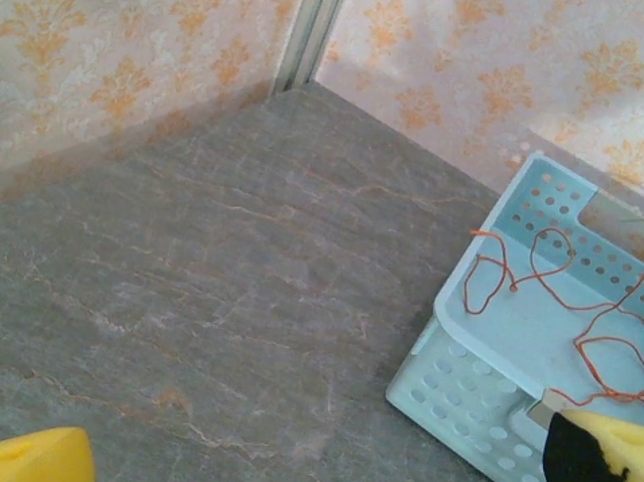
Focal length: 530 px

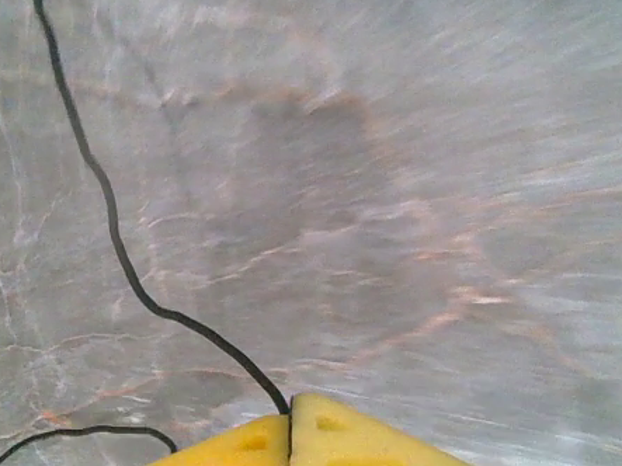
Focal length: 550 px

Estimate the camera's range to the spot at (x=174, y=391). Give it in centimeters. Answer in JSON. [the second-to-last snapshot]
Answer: {"result_cm": 27.5}
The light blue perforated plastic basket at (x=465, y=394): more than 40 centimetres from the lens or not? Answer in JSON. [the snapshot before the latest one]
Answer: {"result": false}
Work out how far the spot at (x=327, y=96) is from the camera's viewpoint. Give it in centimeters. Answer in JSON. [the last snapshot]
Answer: {"result_cm": 14.4}
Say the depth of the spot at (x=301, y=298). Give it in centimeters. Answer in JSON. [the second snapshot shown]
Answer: {"result_cm": 15.4}
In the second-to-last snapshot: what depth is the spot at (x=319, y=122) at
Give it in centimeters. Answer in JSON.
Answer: {"result_cm": 56.0}
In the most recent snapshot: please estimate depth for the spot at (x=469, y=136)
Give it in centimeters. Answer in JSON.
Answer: {"result_cm": 14.7}
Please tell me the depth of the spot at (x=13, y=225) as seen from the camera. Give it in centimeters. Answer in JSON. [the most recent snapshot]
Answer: {"result_cm": 15.0}
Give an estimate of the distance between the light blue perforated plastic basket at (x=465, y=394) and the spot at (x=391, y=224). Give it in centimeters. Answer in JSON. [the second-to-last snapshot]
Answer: {"result_cm": 20.9}
